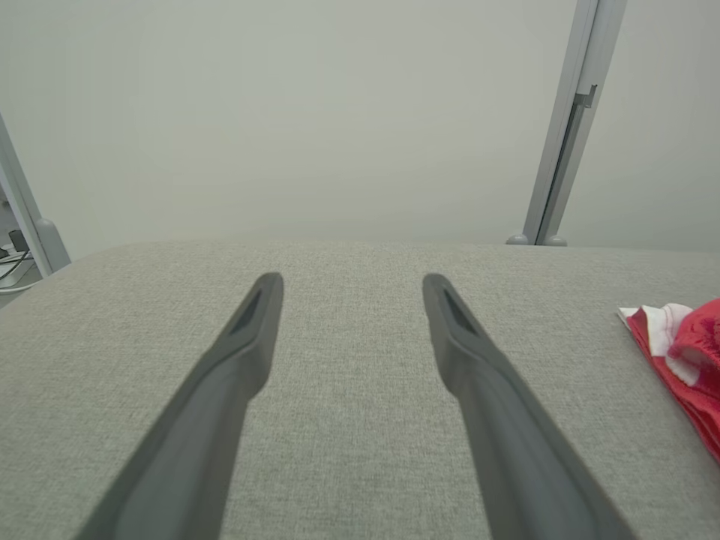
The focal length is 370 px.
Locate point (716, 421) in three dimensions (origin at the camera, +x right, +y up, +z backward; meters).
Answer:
(0.177, -0.076, -0.174)

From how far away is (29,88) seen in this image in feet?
2.043

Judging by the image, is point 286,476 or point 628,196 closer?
point 286,476

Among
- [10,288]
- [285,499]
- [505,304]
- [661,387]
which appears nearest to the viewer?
[285,499]

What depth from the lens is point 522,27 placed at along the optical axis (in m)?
0.514

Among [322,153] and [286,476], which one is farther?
[322,153]

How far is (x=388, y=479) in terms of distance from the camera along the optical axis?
0.584 feet

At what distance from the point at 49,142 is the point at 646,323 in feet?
3.068

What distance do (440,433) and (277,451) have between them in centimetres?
8.6

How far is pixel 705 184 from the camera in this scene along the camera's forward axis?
60.9 centimetres

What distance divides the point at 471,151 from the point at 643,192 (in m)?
0.318

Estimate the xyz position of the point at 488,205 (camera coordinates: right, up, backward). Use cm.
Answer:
(23.5, 11.7, -66.5)

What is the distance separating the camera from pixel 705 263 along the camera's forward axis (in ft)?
1.182

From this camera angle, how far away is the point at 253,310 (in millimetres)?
90

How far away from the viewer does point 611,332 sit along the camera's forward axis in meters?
0.259

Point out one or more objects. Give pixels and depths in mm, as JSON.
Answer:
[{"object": "grey post", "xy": [571, 119], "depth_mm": 590}]

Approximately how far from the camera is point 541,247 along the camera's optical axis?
15.56 inches

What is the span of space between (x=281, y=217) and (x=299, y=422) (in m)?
0.557
